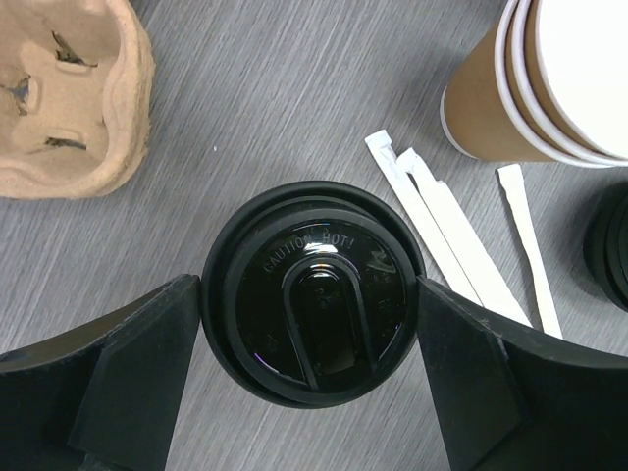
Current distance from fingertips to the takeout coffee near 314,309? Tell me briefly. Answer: 1.7 cm from the fingertips.
